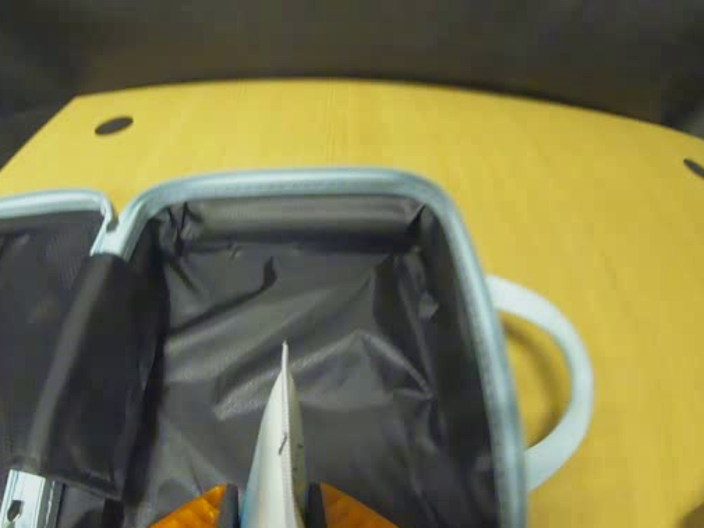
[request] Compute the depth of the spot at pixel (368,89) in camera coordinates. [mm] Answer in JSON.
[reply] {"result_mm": 609}
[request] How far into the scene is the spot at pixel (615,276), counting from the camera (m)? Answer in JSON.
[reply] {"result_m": 0.367}
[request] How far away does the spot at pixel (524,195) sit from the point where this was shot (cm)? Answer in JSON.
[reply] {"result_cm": 44.2}
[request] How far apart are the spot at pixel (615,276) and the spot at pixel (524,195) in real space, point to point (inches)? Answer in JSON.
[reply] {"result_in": 5.3}
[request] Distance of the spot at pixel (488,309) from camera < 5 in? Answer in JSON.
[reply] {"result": false}
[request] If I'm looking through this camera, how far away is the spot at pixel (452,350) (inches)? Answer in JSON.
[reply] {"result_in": 10.0}
